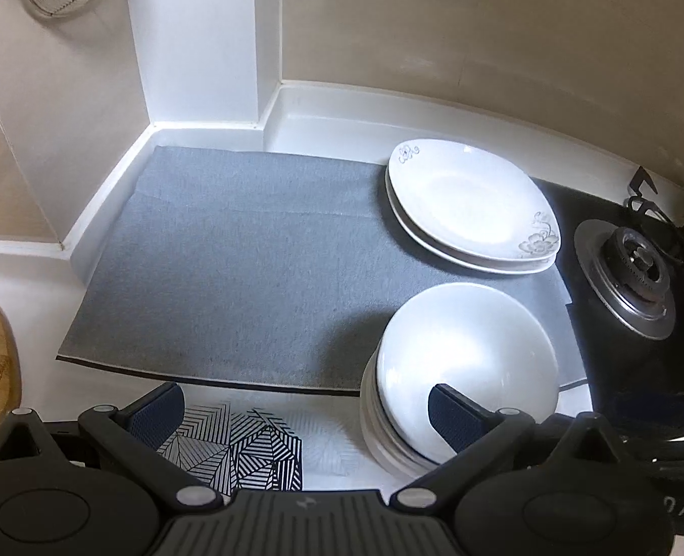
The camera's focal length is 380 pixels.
Depth-wise, of the surface at [433, 144] and the surface at [90, 98], the nearer is the surface at [90, 98].
The surface at [289, 134] is at a depth of 20 inches.
In camera coordinates, the surface at [402, 187] has a depth of 15 inches.
The surface at [128, 241] lies at a distance from the surface at [297, 485] of about 11 inches.
